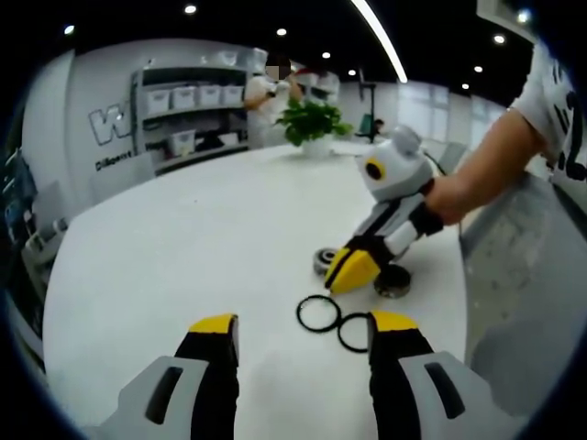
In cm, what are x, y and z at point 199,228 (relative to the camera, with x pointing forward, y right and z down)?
(33.3, -19.0, 0.5)

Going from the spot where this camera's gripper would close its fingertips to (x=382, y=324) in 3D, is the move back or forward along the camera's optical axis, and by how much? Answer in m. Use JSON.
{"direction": "back", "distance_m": 0.028}

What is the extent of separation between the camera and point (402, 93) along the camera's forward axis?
12.699 ft

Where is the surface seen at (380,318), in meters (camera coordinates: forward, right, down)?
(0.094, 0.044, 0.052)

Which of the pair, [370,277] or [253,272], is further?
[253,272]

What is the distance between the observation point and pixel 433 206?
7.17 inches

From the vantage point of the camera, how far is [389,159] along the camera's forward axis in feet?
0.602

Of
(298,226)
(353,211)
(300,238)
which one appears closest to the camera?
(300,238)

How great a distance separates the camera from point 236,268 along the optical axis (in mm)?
242

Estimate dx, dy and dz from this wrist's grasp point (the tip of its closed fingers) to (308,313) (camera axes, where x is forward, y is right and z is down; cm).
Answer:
(6.6, 0.4, 3.0)

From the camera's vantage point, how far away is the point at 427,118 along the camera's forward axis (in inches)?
148.09

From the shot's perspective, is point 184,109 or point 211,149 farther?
point 211,149

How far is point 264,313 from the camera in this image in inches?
7.14

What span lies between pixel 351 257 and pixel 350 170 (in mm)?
600

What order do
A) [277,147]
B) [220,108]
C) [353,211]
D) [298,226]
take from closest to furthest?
[298,226]
[353,211]
[277,147]
[220,108]

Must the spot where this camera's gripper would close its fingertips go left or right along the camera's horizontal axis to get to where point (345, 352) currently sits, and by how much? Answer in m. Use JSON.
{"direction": "right", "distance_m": 0.035}

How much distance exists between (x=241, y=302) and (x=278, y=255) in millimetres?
92

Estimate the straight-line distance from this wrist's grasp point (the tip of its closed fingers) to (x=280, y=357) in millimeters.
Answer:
63

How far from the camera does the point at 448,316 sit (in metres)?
0.156

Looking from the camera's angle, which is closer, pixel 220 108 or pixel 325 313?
pixel 325 313

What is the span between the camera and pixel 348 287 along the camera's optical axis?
17.6 centimetres

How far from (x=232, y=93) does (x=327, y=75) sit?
2899 mm

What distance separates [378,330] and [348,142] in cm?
187.3

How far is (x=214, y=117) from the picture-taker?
2344 millimetres

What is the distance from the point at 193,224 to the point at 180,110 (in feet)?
6.343

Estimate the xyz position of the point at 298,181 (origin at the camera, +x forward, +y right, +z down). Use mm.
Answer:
(567, -7, -130)

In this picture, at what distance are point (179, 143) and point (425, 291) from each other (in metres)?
2.427
